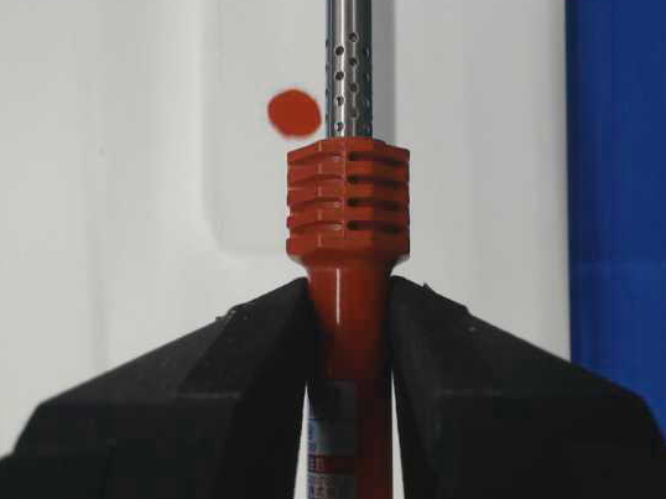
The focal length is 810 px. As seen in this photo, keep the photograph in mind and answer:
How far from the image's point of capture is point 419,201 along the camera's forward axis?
1.039 ft

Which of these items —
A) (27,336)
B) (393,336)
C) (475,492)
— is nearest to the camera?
(475,492)

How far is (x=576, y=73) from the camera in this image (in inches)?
13.15

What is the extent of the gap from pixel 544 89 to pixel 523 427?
0.885ft

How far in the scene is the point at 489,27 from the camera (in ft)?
1.06

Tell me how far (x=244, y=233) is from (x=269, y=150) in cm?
3.2

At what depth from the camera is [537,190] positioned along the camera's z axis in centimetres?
32.5

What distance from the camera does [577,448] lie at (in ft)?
0.24

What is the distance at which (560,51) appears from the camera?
1.074 ft

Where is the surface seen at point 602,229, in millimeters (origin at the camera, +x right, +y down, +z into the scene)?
(113, -8, 336)

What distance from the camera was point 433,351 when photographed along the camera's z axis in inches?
3.99

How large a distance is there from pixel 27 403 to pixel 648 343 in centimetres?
24.9

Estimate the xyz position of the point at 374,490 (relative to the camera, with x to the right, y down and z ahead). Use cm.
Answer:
(0.8, 4.4, 14.6)

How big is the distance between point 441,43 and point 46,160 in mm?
156

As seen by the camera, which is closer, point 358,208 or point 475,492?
point 475,492

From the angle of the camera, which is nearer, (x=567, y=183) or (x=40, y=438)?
(x=40, y=438)

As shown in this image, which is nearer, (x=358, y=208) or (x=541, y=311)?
(x=358, y=208)

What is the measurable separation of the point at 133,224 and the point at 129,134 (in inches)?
1.31

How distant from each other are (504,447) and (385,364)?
0.08 metres

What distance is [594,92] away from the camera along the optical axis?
33.5 cm

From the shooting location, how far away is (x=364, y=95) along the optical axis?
0.521ft

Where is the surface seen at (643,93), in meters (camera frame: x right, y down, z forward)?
(0.131, -0.066, 0.339)

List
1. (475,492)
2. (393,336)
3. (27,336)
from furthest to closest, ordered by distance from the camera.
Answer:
(27,336) > (393,336) > (475,492)
